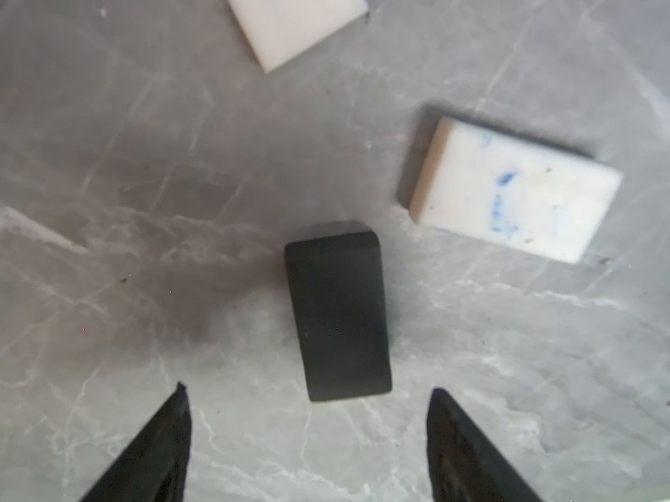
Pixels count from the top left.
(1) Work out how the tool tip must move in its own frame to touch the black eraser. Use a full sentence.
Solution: The gripper-frame move from the fingertips to the black eraser is 6 millimeters right, 19 millimeters up and 13 millimeters forward.
